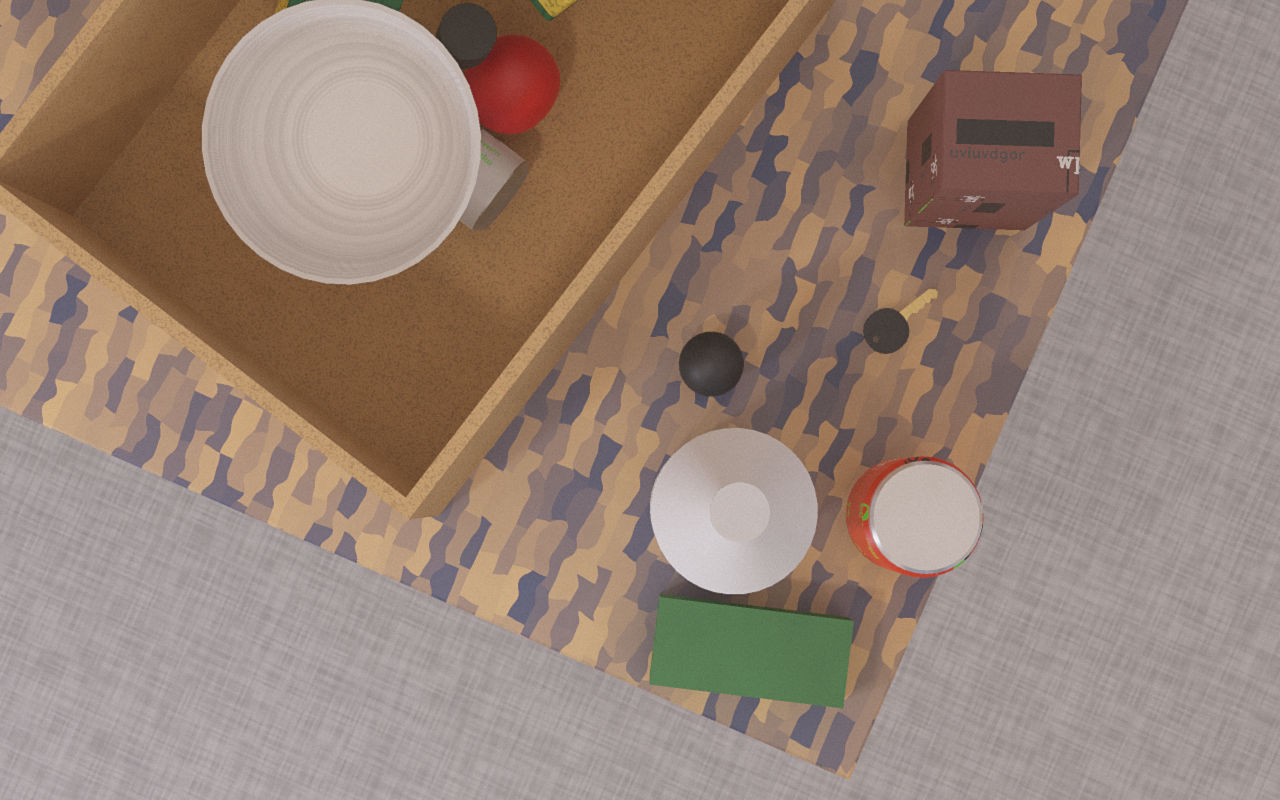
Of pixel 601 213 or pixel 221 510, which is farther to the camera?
pixel 221 510

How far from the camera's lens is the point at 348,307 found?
5.456 ft

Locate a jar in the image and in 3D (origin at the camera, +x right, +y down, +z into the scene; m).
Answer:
(915,516), at (0.154, 0.065, 1.511)

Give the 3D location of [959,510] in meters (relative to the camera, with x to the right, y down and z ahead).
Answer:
(0.179, 0.062, 1.511)

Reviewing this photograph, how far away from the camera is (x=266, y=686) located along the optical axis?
7.607 ft

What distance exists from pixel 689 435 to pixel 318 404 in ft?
0.75

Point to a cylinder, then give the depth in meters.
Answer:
[467, 34], 1.585 meters

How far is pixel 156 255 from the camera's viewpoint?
5.460ft

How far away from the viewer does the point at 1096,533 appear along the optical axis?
232.3cm

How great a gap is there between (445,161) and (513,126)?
0.391 feet

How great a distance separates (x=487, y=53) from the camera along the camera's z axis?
158.7 centimetres

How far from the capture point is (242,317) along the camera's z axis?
1.66m

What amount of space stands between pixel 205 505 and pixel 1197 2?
3.148 feet

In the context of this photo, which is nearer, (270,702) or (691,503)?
(691,503)

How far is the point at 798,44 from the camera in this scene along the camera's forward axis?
1637 mm

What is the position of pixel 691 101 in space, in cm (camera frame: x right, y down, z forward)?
(3.2, -18.4, 166.7)

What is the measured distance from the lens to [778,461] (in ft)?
4.63

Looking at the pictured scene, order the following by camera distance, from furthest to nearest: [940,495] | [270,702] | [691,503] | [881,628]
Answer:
[270,702] > [881,628] > [940,495] > [691,503]

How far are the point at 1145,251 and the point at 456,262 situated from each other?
86.4 centimetres
